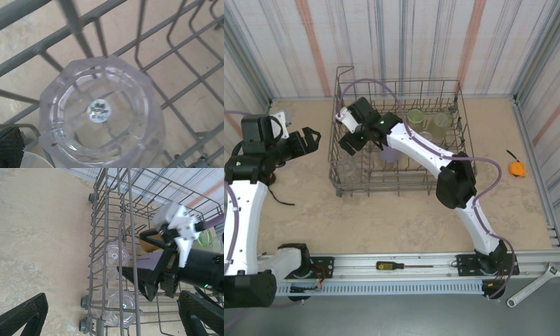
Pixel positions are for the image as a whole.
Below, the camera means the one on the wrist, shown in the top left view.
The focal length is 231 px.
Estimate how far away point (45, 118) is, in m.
0.12
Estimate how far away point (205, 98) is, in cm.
25.9
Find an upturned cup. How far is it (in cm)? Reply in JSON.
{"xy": [101, 123], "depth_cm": 12.1}
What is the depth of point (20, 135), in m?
0.10
